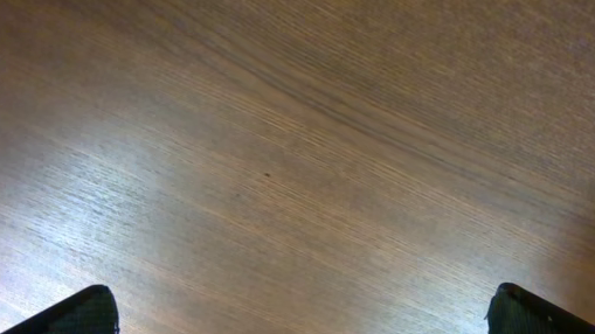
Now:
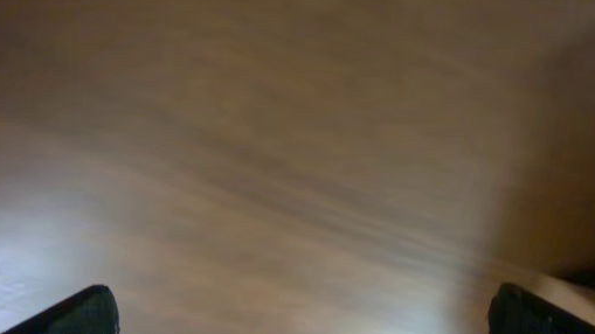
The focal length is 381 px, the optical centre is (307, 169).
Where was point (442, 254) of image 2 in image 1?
[556, 201]
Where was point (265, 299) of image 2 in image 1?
[352, 231]
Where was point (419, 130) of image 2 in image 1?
[551, 54]
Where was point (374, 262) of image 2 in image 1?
[475, 203]
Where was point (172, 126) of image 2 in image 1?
[270, 41]
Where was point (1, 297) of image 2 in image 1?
[106, 203]
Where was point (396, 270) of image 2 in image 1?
[499, 214]
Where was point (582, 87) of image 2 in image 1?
out of view
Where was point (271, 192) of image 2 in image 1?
[370, 118]
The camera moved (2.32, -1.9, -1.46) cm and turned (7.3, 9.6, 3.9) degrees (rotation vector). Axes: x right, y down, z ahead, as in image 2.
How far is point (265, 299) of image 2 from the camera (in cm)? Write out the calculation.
Match in image 1: (352, 231)
Lens distortion: small
Without the rotation = (352, 231) rotated by (-7.3, -9.6, -3.9) degrees = (294, 281)
Parallax in x = 294 - 265 = 29 px
Pixels from centre = 294 - 307 = -13 px
Depth = (focal length × move right - pixels from centre × move ahead) / parallax = (381 × 2.32 - (-13) × (-1.46)) / 29 = (883.92 - 18.98) / 29 = 864.94 / 29 = 29.8 cm
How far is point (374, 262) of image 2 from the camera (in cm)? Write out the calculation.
Match in image 1: (475, 203)
Lens distortion: small
Without the rotation = (475, 203) rotated by (-7.3, -9.6, -3.9) degrees = (409, 240)
Parallax in x = 409 - 374 = 35 px
Pixels from centre = 409 - 307 = 102 px
Depth = (focal length × move right - pixels from centre × move ahead) / parallax = (381 × 2.32 - 102 × (-1.46)) / 35 = (883.92 - (-148.92)) / 35 = 1032.84 / 35 = 29.5 cm
